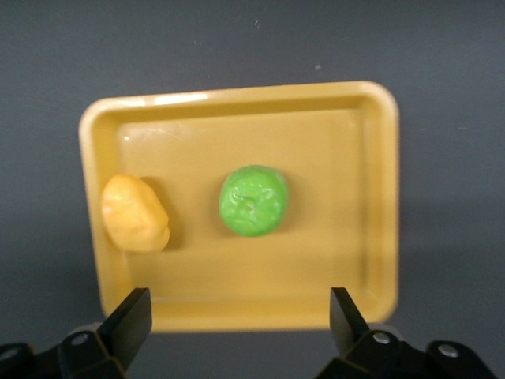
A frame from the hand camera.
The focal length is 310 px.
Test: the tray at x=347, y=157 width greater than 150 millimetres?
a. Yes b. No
a
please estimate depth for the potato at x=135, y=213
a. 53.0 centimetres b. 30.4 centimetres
b
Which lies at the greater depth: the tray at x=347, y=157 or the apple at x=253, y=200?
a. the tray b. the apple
a
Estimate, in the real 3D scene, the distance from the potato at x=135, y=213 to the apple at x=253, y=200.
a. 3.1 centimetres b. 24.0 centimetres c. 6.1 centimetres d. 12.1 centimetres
d
